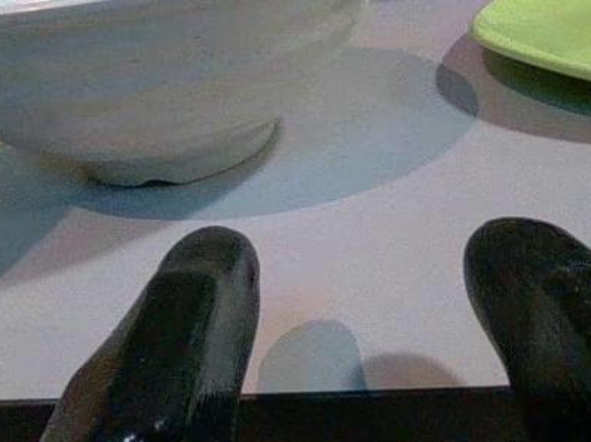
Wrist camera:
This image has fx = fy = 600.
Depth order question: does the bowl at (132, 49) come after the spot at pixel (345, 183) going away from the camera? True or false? false
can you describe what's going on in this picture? two black gripper fingers reach in from the bottom over a pale surface, with nothing held between them. a whitish bowl sits at the upper left, and part of a lime green dish shows at the upper right. several overlapping shadows fall across the surface.
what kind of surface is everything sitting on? a smooth, whitish tabletop
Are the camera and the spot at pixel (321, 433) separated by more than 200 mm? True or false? false
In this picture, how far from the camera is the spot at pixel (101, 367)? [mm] 68 mm
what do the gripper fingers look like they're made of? shiny rubber or plastic
